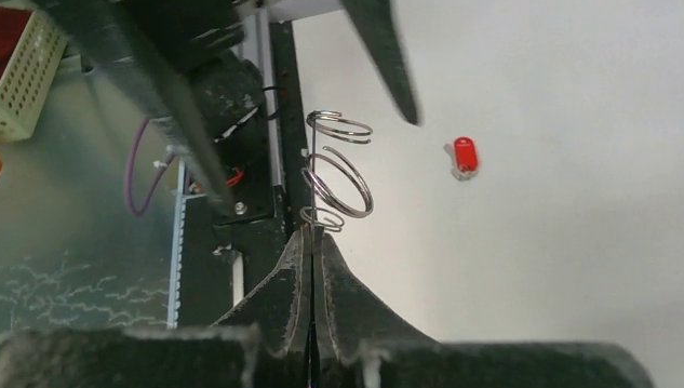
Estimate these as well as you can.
Q1. Camera distance of pixel (485, 83)?
A1. Pixel (485, 83) is at a depth of 583 mm.

Q2. distance camera pixel (141, 95)
A2. The camera is separated from pixel (141, 95) by 160 mm.

Q3. What is the distance between the camera and pixel (56, 303)?
A3. Looking through the camera, pixel (56, 303) is about 492 mm away.

Q4. Please estimate how far pixel (600, 185) lies from pixel (567, 272).
A4. Pixel (600, 185) and pixel (567, 272) sit about 107 mm from each other.

